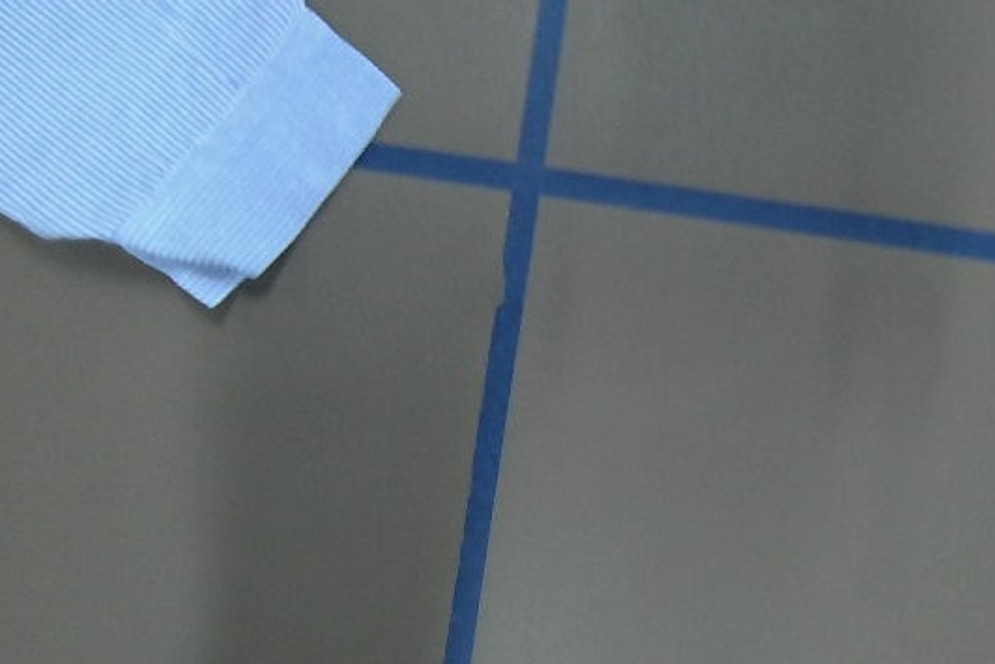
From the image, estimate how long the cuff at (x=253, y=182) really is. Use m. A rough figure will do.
0.10 meters
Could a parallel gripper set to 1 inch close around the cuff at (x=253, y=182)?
no
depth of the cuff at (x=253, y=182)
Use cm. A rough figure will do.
30 centimeters
